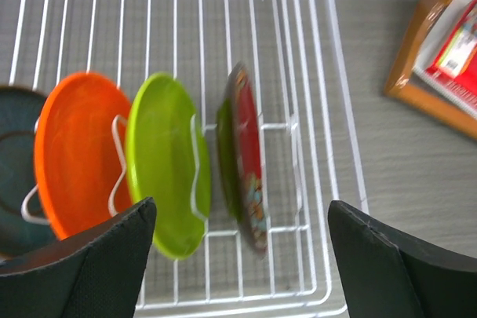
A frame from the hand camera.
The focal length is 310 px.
**As the camera sees it, how much left or right, up or down, and forward or back does the orange plate seen at column 77, row 165 need to travel to get to the lime green plate seen at column 166, row 147? [cm] Round it.**
right 6 centimeters; up 1 centimeter; forward 2 centimeters

**The red-and-white pack is staying where it is; to get the lime green plate seen at column 166, row 147 there, must it go farther from the camera or closer to it?**
farther

**The orange plate seen at column 77, row 165 is where the red-and-white pack has to end up. Which way does it move, left or right?**
left

